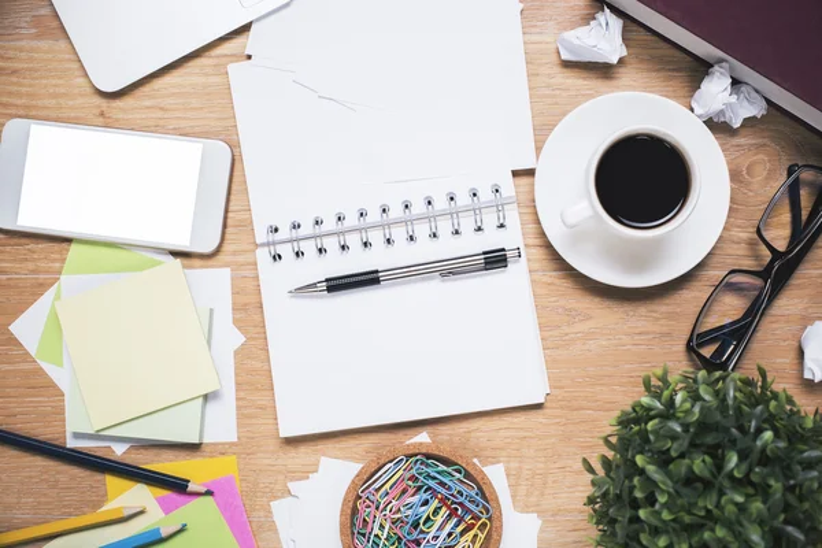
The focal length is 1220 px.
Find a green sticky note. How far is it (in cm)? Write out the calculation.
Pixel: (150, 424)
Opposite edges: (66, 428), (204, 400)
Size in pixels = sqrt((204 - 66)^2 + (428 - 400)^2) = 141 px
Real size: about 8.6 cm
Depth = focal length * real size / size in pixels = 1220 * 8.6 / 141 = 74.4 cm
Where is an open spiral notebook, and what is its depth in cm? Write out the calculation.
Pixel: (391, 318)
Opposite edges: (232, 69), (495, 408)
Size in pixels = sqrt((495 - 232)^2 + (408 - 69)^2) = 429 px
Real size: about 26.1 cm
Depth = focal length * real size / size in pixels = 1220 * 26.1 / 429 = 74.2 cm
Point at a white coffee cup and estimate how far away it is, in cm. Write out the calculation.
Pixel: (595, 203)
Opposite edges: (561, 217), (696, 165)
Size in pixels = sqrt((696 - 561)^2 + (217 - 165)^2) = 145 px
Real size: about 8.3 cm
Depth = focal length * real size / size in pixels = 1220 * 8.3 / 145 = 69.8 cm
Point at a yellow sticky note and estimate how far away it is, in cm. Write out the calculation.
Pixel: (137, 345)
Opposite edges: (117, 424), (158, 266)
Size in pixels = sqrt((158 - 117)^2 + (424 - 266)^2) = 163 px
Real size: about 10.0 cm
Depth = focal length * real size / size in pixels = 1220 * 10.0 / 163 = 74.8 cm
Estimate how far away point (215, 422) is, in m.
0.75
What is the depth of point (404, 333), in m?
0.74
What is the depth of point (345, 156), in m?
0.74
